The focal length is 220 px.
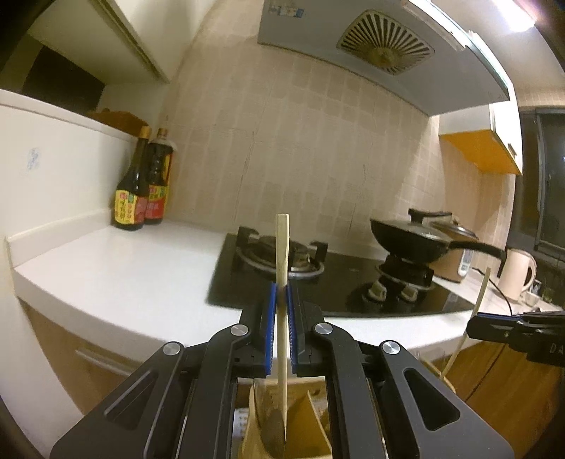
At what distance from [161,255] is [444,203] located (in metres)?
1.239

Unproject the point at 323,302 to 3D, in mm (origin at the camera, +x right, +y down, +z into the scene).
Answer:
(70, 114, 350)

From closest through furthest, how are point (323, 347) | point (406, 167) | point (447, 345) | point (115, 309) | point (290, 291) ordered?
point (323, 347)
point (290, 291)
point (115, 309)
point (447, 345)
point (406, 167)

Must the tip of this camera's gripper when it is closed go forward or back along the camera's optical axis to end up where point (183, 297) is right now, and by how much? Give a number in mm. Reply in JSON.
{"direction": "forward", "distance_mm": 135}

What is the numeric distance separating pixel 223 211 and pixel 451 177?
116.4 centimetres

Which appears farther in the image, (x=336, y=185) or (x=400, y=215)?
(x=400, y=215)

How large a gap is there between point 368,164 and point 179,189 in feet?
2.373

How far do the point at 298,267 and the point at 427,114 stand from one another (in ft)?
3.338

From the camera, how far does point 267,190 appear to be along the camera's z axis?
74.6cm

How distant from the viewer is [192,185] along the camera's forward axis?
69.3 cm

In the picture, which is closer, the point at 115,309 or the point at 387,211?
the point at 115,309

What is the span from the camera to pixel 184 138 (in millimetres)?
650

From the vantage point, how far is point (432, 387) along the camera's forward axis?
0.041 metres

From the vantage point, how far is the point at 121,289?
0.751ft

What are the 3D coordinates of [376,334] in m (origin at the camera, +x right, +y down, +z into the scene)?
(0.141, 0.148, 0.278)

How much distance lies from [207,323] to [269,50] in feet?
2.991

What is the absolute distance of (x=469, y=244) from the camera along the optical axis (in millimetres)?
381

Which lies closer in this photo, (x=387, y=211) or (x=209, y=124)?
(x=209, y=124)

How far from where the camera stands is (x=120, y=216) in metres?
0.435

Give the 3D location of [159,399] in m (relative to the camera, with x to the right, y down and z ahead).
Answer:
(-0.034, 0.046, 0.040)

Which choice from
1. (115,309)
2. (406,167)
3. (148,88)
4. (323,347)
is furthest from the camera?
(406,167)

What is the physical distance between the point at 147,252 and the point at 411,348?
1.615 ft

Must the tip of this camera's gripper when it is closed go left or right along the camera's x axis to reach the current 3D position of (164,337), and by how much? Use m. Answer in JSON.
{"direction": "left", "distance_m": 0.120}

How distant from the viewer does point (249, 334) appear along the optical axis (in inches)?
2.97

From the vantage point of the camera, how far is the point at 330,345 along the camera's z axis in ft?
0.227

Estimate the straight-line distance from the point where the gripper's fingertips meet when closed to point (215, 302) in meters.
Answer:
0.178

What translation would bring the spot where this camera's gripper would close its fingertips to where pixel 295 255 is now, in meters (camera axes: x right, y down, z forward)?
(0.029, 0.012, 0.358)
